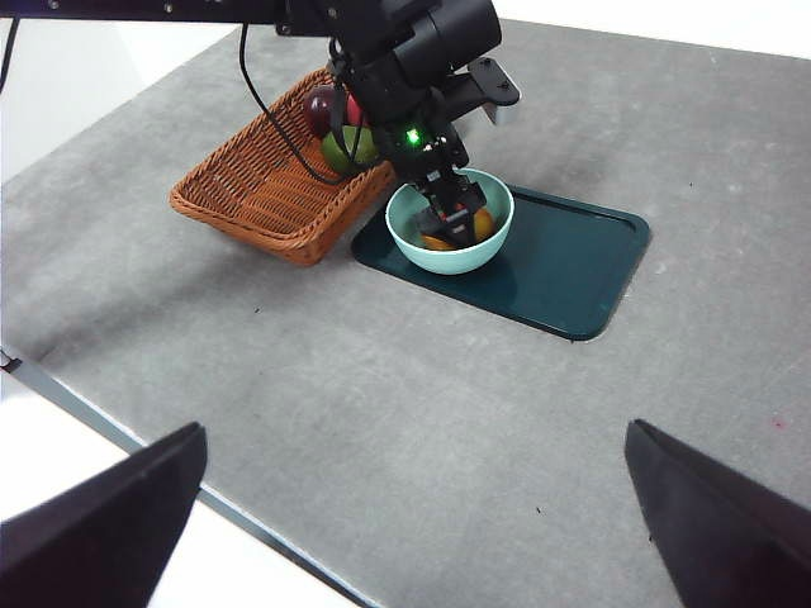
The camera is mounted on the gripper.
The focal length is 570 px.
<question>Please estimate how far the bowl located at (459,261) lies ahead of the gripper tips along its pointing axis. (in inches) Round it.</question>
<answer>15 in</answer>
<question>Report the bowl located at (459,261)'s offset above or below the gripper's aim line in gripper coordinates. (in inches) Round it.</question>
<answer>down by 3 in</answer>
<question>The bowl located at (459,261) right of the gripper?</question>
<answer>yes</answer>
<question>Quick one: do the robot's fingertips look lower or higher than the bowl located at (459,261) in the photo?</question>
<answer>lower</answer>
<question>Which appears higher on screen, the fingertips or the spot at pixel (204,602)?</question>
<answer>the fingertips</answer>
